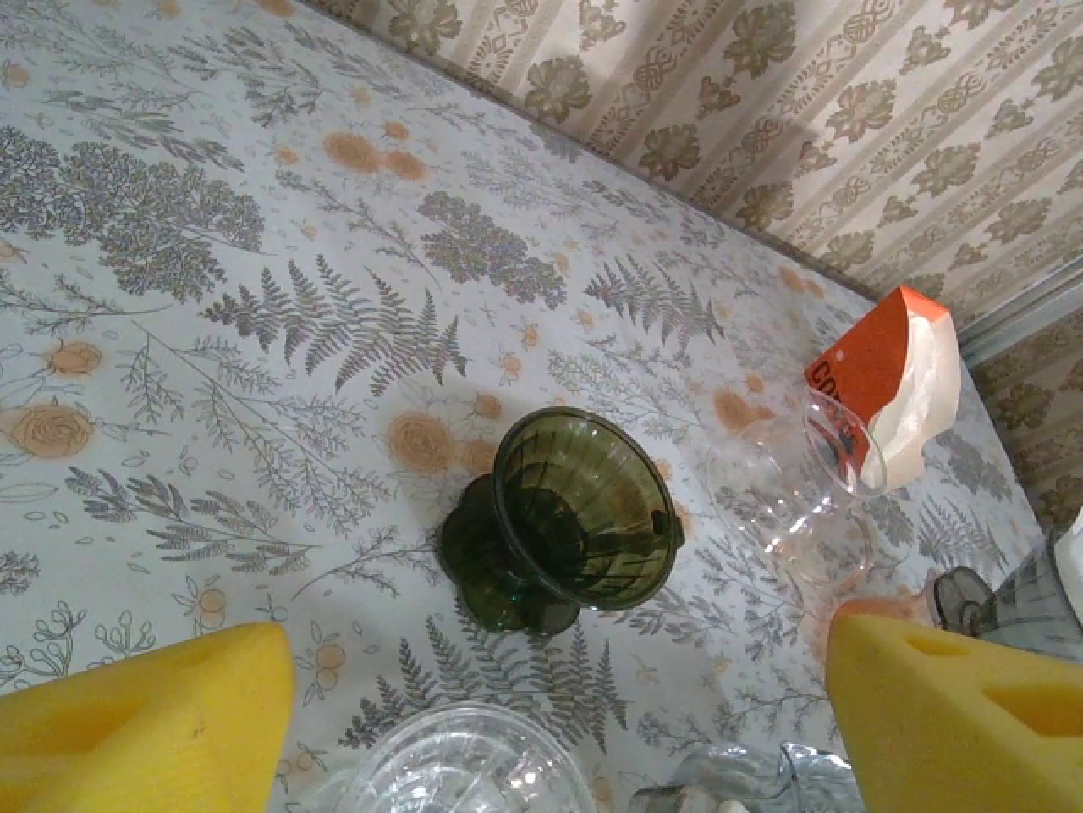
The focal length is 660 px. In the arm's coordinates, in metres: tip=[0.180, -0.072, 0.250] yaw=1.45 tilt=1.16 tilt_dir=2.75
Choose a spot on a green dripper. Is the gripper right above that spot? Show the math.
Green dripper: at (572, 514)
Where the gripper would land: (247, 800)
Offset right in the image: about 0.136 m
Offset up in the image: about 0.146 m
Image right, in the arm's axes = (cos(yaw), sin(yaw)) = (cos(1.45), sin(1.45)) = (0.121, 0.993)
Image up, in the arm's axes = (-sin(yaw), cos(yaw)) = (-0.993, 0.121)
Move = offset right * image right + offset up * image up = 0.136 * (0.121, 0.993) + 0.146 * (-0.993, 0.121) = (-0.129, 0.153) m
Target = tip + move = (0.180, -0.072) + (-0.129, 0.153) = (0.051, 0.081) m
Distance to move = sqrt((-0.129)^2 + 0.153^2) = 0.200 m
Lined up (within 0.02 m)? 0.200 >= 0.02, so no
